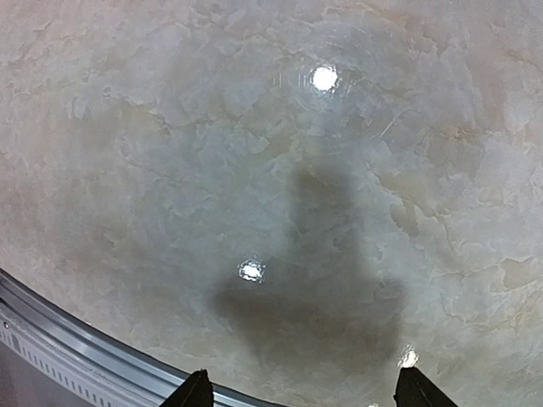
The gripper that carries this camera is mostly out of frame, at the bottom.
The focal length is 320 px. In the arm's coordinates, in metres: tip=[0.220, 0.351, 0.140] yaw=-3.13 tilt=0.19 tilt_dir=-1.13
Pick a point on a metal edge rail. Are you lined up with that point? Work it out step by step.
Metal edge rail: pixel (113, 376)
Going straight down, the gripper lands at: (317, 251)
Offset right in the image ≈ -0.216 m
Offset up in the image ≈ -0.151 m
Image right, in the arm's axes = (cos(yaw), sin(yaw)) = (cos(-3.13), sin(-3.13)) = (-1.000, -0.012)
Image up, in the arm's axes = (-sin(yaw), cos(yaw)) = (0.012, -1.000)
Move = offset right × image right + offset up × image up = -0.216 × (-1.000, -0.012) + (-0.151) × (0.012, -1.000) = (0.214, 0.154) m
Target = tip + move = (0.220, 0.351) + (0.214, 0.154) = (0.434, 0.505) m
Distance to move = √(0.214² + 0.154²) = 0.264 m
Lined up (within 0.02 m)? 0.264 ≥ 0.02, so no
